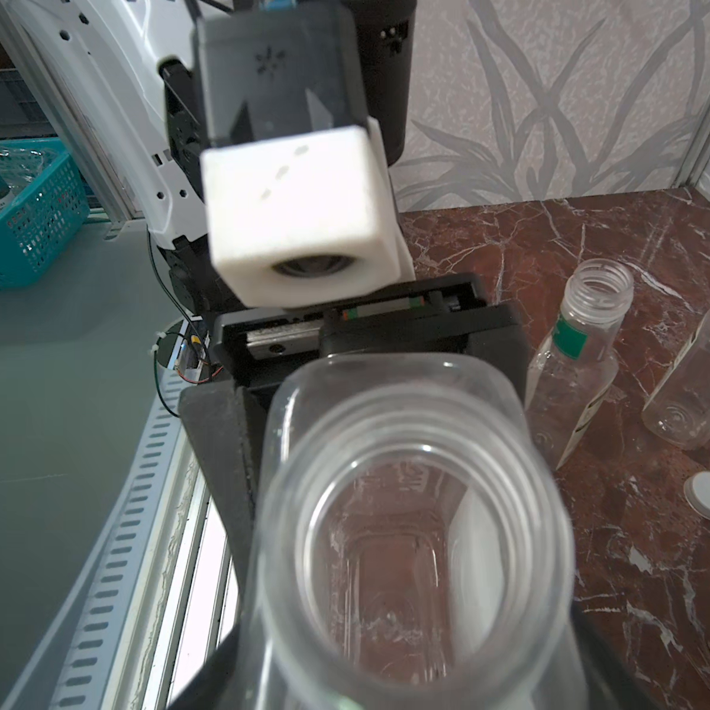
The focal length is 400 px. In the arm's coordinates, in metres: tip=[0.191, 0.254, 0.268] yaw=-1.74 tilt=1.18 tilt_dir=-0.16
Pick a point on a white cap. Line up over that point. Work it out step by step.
White cap: at (709, 494)
Where the gripper would land: (417, 686)
Error right in the image ≈ 0.265 m
Error up in the image ≈ 0.130 m
Image right, in the arm's axes = (cos(yaw), sin(yaw)) = (cos(-1.74), sin(-1.74)) = (-0.168, -0.986)
Image up, in the arm's axes = (-sin(yaw), cos(yaw)) = (0.986, -0.168)
Move = error right × image right + error up × image up = 0.265 × (-0.168, -0.986) + 0.130 × (0.986, -0.168) = (0.084, -0.283) m
Target = tip + move = (0.191, 0.254) + (0.084, -0.283) = (0.275, -0.029) m
Length of the move = √(0.084² + (-0.283)²) = 0.295 m
Already lined up (within 0.02 m)? 0.295 ≥ 0.02, so no
